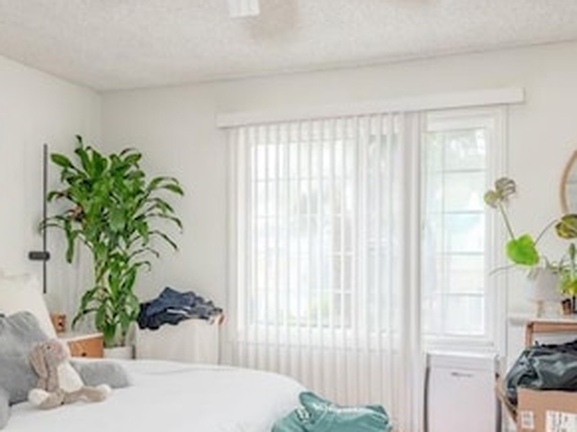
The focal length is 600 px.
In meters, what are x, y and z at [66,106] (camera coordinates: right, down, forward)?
(-1.62, -0.79, 4.36)

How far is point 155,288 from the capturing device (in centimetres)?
452

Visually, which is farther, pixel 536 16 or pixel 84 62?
pixel 84 62

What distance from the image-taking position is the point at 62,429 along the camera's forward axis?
5.88 ft

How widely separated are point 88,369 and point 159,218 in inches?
87.0

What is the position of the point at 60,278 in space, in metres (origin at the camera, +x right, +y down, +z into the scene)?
(-1.66, 0.46, 4.25)

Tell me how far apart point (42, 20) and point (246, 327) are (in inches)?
92.8

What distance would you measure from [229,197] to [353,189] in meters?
0.91

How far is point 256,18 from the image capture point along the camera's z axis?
3275 mm

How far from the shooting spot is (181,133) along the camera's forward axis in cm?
450

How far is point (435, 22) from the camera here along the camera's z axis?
3364 millimetres

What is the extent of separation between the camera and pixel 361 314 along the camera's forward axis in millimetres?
4002

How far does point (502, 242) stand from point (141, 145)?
2682 mm

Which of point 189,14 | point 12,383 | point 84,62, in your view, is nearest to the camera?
point 12,383

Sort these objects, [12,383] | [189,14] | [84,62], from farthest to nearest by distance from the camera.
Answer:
[84,62] → [189,14] → [12,383]

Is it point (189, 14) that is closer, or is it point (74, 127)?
point (189, 14)

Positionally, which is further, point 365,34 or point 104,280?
point 104,280

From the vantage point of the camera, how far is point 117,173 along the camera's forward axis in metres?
4.16

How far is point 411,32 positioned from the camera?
3514 mm

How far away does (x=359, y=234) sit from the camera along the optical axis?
404 centimetres

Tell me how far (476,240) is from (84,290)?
2.85 meters

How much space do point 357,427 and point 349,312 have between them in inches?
74.3

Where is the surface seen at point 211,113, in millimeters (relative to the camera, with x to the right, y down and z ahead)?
(-577, -740, 4450)
